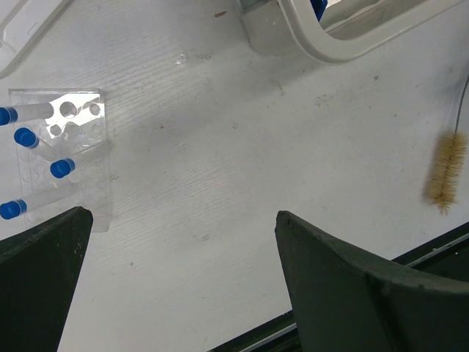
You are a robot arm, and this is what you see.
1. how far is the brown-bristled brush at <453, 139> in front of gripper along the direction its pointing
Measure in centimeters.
19.6 cm
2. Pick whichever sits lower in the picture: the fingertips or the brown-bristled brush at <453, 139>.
the fingertips
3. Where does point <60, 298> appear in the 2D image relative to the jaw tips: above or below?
below
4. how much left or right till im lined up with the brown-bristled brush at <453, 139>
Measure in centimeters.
31.5 cm to the right
